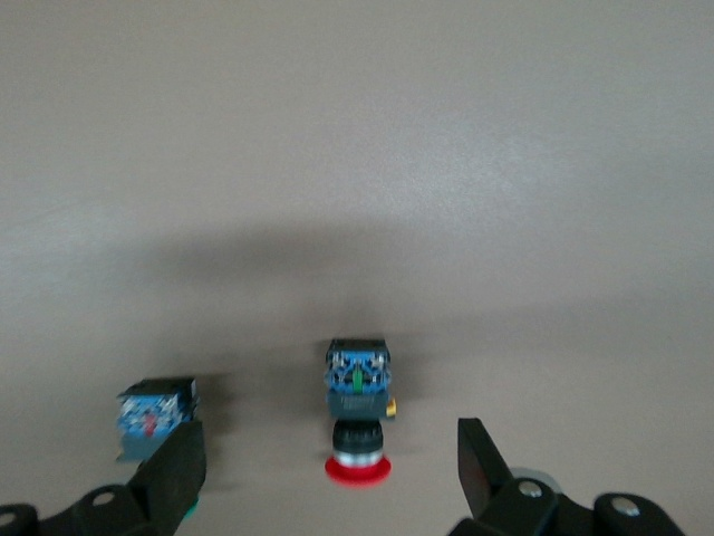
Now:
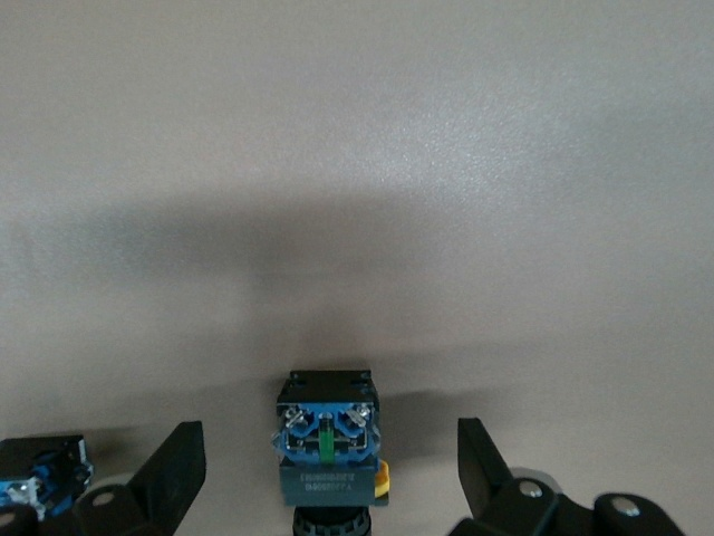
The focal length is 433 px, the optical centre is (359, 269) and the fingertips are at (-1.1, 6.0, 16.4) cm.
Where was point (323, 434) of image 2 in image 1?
[355, 374]
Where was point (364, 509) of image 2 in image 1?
[379, 425]
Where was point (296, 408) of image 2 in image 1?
[338, 356]
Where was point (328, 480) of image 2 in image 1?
[358, 402]
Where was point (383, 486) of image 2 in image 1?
[391, 409]
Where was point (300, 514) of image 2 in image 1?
[339, 425]
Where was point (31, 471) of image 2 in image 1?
[173, 392]
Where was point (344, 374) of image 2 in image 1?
[368, 341]
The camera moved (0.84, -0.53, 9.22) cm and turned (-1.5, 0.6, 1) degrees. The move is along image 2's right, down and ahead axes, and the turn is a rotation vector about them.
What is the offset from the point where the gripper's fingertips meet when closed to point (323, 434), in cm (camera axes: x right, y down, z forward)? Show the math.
In image 1: (355, 374)
Lens distortion: small
Corrected for the turn = (355, 374) rotated by (1.5, -0.6, -1) degrees = (352, 362)
Parallax in y = 362 − 434 = -72 px
Pixels from centre = 362 − 269 = 93 px
Depth = (focal length × move down − pixels from centre × move ahead) / parallax = (433 × (-0.53) − 93 × 9.22) / (-72) = (-229.49 − 857.46) / (-72) = -1086.95 / (-72) = 15.1 cm
Right of the camera = (x − centre x) × depth / focal length = (323 − 359) × 15.1 / 433 = -1.3 cm
Down from the camera = (y − centre y) × depth / focal length = (434 − 269) × 15.1 / 433 = 5.8 cm
From the fingertips = (right, down, depth) − fingertips = (-1.3, 5.8, 15.1) − (-1.1, 6.0, 16.4) = (-0.2, -0.2, -1.3) cm
Is that point where the fingertips would close? yes
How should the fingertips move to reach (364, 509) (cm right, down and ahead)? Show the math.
In image 1: (379, 425)
Lens distortion: small
Corrected for the turn = (379, 425) rotated by (1.5, -0.6, -1) degrees = (377, 412)
Parallax in y = 412 − 509 = -97 px
Pixels from centre = 412 − 269 = 143 px
Depth = (focal length × move down − pixels from centre × move ahead) / parallax = (433 × (-0.53) − 143 × 9.22) / (-97) = (-229.49 − 1318.46) / (-97) = -1547.95 / (-97) = 16.0 cm
Right of the camera = (x − centre x) × depth / focal length = (364 − 359) × 16.0 / 433 = 0.2 cm
Down from the camera = (y − centre y) × depth / focal length = (509 − 269) × 16.0 / 433 = 8.9 cm
From the fingertips = (right, down, depth) − fingertips = (0.2, 8.9, 16.0) − (-1.1, 6.0, 16.4) = (1.3, 2.9, -0.4) cm
Is that point where the fingertips would close? no
